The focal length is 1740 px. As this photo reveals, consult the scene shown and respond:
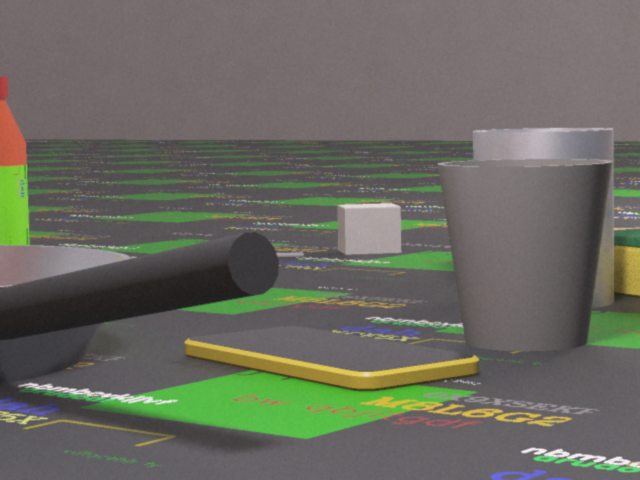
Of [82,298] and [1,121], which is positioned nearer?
[82,298]

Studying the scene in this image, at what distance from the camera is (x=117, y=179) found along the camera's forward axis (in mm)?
2535

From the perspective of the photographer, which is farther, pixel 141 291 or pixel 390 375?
pixel 390 375

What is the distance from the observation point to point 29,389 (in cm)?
73.4

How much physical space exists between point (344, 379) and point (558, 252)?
14.3 cm

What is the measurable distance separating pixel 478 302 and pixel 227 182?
1.589 meters

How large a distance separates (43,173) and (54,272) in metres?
1.912

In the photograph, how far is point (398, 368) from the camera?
2.362ft

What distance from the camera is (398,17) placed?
4.166m

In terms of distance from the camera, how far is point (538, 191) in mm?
796

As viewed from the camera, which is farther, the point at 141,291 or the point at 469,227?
the point at 469,227

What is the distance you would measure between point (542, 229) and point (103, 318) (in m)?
0.236

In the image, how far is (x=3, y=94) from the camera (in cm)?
107.1

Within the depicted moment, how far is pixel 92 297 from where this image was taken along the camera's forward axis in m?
0.651

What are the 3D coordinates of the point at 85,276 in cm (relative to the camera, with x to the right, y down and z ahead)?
(-8.9, 1.4, 65.9)

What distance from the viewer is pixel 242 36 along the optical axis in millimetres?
4470

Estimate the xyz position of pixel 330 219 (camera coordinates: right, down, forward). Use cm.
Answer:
(1.0, -2.0, 166.9)
